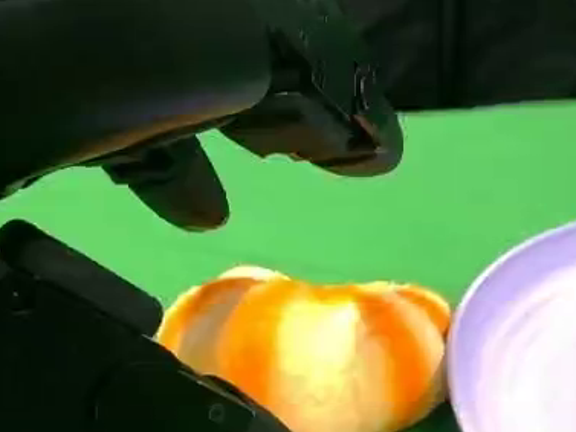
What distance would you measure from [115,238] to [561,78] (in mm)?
621

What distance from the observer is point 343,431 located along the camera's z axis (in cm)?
16.8

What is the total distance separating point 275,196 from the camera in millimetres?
370

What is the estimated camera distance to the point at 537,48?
2.452 ft

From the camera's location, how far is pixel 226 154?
0.448 metres

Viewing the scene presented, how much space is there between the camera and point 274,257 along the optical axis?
30.5 cm

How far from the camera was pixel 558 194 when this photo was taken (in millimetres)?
317

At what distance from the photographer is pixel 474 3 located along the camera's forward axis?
739 millimetres

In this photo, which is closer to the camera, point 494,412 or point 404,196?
point 494,412

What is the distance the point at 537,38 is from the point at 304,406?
704mm

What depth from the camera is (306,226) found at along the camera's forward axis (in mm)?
329

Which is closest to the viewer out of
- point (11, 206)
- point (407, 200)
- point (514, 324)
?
point (514, 324)

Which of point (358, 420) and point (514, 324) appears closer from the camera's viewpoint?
point (358, 420)

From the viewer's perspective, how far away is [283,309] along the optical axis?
0.570 ft

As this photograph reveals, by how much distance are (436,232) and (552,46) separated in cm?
54.8

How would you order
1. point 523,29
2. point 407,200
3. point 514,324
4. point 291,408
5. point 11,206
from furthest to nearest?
point 523,29, point 11,206, point 407,200, point 514,324, point 291,408

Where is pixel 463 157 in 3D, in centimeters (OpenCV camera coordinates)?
(10.8, -3.5, 37.6)

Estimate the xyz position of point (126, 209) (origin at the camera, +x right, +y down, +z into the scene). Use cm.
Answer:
(-10.4, -0.4, 38.8)

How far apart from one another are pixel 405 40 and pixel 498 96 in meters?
0.139

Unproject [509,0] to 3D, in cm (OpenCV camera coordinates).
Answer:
(26.1, -25.5, 73.1)

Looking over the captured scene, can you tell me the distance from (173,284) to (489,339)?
158 mm

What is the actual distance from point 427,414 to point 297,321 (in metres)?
0.057
